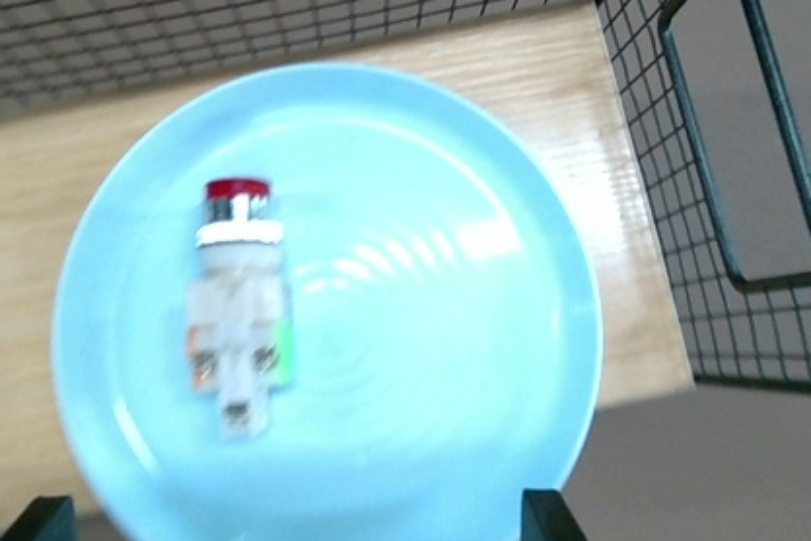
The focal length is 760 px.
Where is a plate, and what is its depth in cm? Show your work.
Pixel: (442, 396)
Opposite edges: (80, 466), (568, 222)
Size in the image = √((568 − 80)² + (466 − 222)²) = 546 px
Physical size ≈ 18.9 cm
Depth = focal length × physical size ÷ size in the image = 760 × 18.9 ÷ 546 = 26.3 cm
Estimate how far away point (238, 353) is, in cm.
26.7
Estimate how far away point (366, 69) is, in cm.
27.6
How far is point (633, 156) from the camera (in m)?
0.289
